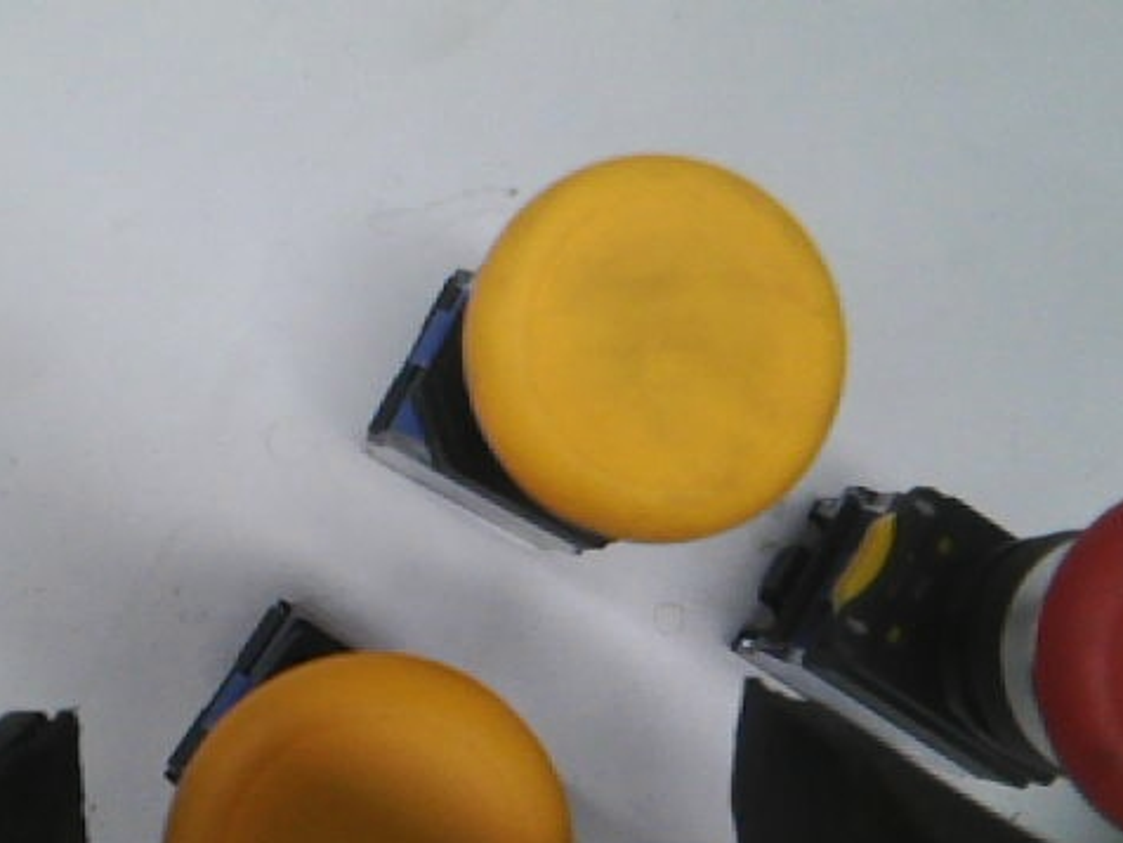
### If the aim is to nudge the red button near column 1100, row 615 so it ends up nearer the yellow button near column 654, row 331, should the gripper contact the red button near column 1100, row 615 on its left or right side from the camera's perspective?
right

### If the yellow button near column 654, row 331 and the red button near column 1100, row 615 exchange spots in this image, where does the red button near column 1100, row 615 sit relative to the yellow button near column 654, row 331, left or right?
left

